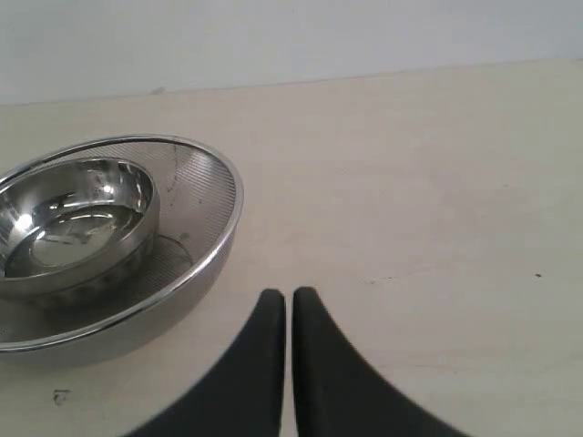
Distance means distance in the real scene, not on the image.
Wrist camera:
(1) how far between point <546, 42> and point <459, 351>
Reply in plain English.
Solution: roughly 21.5 inches
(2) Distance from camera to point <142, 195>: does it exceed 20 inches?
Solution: no
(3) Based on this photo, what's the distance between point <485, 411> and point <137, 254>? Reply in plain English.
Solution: That's roughly 9.7 inches.
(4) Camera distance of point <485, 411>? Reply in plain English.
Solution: Roughly 10.3 inches.
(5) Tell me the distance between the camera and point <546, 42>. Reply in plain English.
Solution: The camera is 25.5 inches from point <546, 42>.
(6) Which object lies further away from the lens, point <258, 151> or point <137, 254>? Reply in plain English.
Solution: Point <258, 151> sits farther back.
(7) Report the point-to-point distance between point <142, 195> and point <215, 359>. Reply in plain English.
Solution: Close to 5.9 inches.
